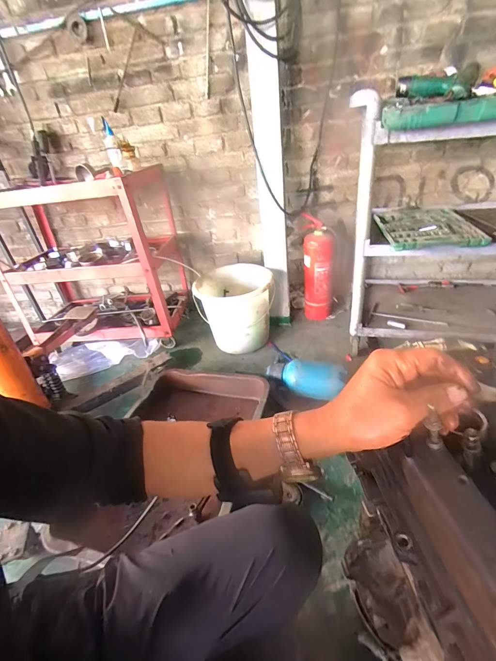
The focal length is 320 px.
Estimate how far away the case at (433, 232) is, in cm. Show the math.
Endpoints: (383, 236), (484, 231)
True size ≈ 35.7 cm
Apparent size = √((484 − 383)² + (236 − 231)²) = 101 px
Depth = focal length × true size / apparent size = 320 × 35.7 / 101 = 113.1 cm
